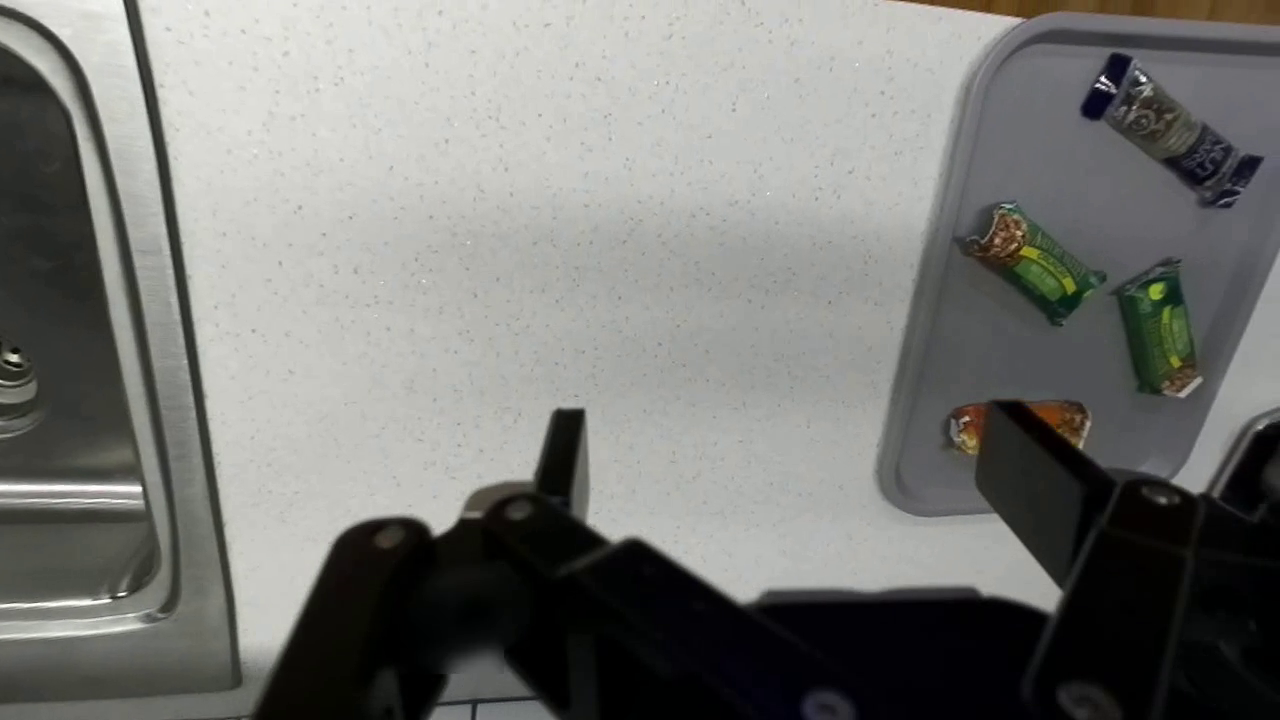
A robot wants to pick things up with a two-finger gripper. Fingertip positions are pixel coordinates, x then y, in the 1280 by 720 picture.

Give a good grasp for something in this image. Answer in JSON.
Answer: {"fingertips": [[1001, 295], [1058, 231]]}

